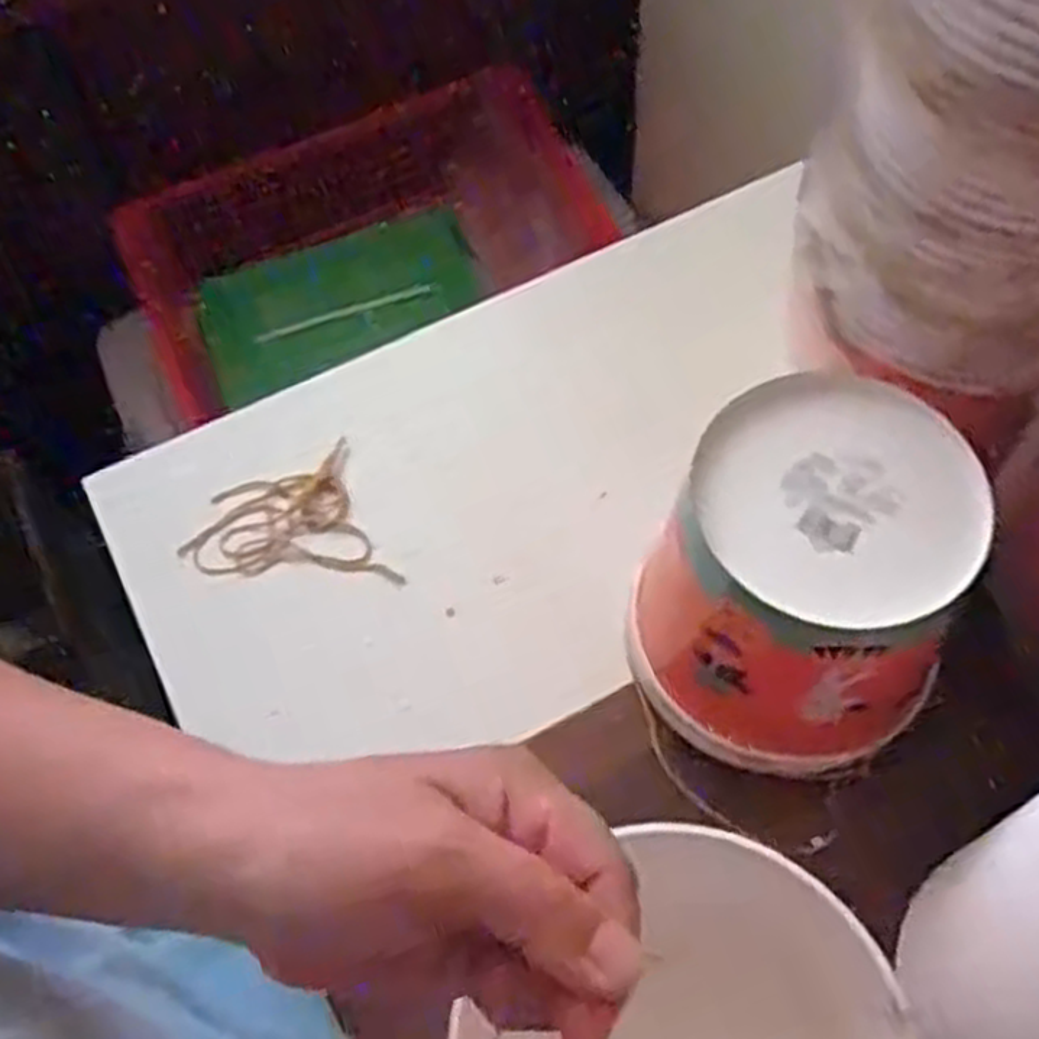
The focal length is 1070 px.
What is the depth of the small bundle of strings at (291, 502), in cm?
63.6
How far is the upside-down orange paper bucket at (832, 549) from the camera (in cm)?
53.2
